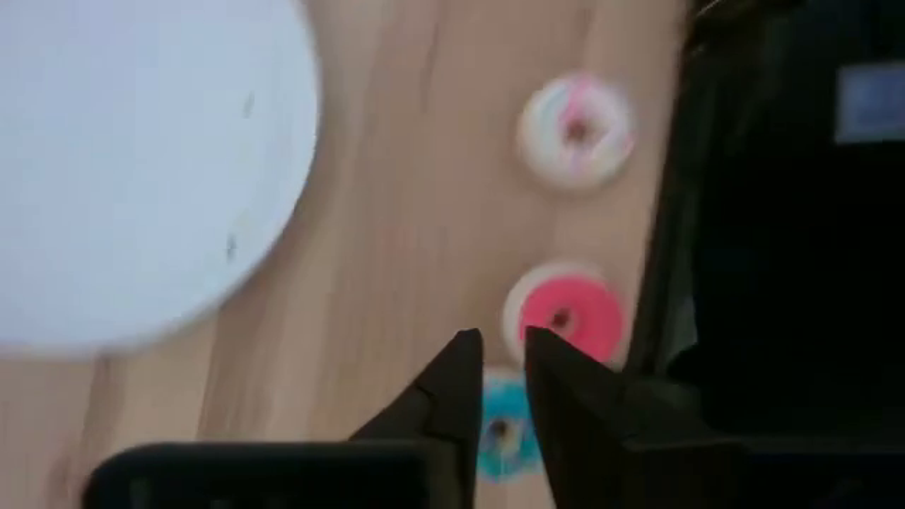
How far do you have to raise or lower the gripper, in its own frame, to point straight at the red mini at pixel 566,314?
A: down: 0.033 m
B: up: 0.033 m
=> A: down: 0.033 m
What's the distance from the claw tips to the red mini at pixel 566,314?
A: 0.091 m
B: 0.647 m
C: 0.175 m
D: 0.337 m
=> A: 0.091 m
